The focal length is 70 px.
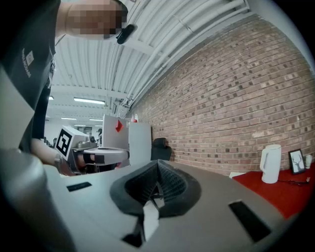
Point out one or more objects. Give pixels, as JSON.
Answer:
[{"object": "brick wall", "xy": [238, 97]}, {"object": "kettle", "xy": [270, 163]}]

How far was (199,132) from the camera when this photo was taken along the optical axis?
84.6 cm

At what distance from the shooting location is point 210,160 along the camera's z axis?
0.709 m

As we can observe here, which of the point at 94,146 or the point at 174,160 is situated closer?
the point at 94,146

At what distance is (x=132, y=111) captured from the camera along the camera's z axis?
325.3 cm

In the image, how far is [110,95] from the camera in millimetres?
2371

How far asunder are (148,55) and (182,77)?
96.3cm

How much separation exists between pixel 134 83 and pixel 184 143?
5.625 feet

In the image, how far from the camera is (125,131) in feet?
4.175

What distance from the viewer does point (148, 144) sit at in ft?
5.073

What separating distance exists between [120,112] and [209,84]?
3.638 meters

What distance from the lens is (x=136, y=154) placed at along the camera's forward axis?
134.7 centimetres

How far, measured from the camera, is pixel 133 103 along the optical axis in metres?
3.078

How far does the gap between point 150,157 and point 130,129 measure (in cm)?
69.9

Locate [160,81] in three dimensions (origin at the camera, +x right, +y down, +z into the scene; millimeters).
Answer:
(62, -1011, 1555)

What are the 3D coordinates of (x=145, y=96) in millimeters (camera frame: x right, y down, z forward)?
(-368, -892, 2158)

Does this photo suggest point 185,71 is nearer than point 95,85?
Yes

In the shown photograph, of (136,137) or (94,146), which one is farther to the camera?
(136,137)
